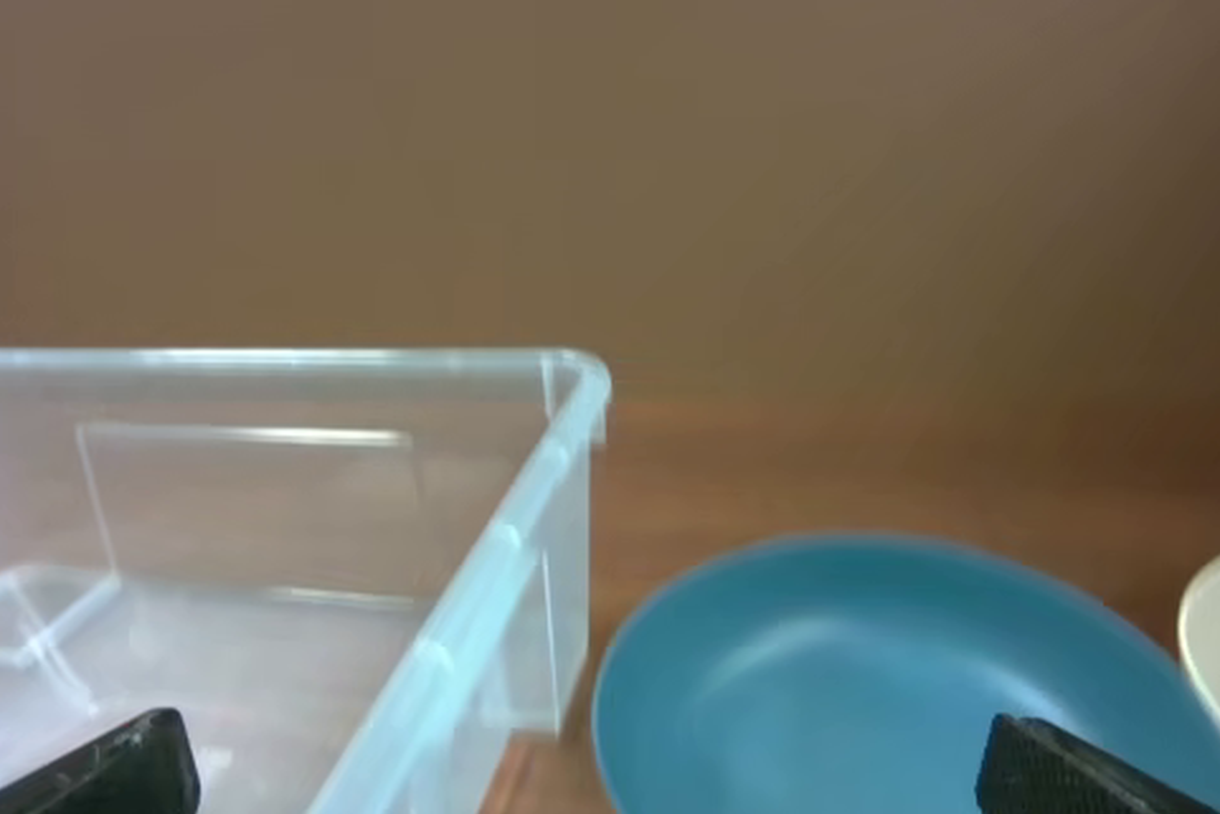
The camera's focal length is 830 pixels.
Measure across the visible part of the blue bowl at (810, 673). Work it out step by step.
Physical size: about 20.0 cm
Edge pixels: (594, 722), (1211, 722)
Size in pixels = 1211 - 594 = 617 px
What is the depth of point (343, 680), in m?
0.374
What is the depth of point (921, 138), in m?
0.526
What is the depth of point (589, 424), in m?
0.304
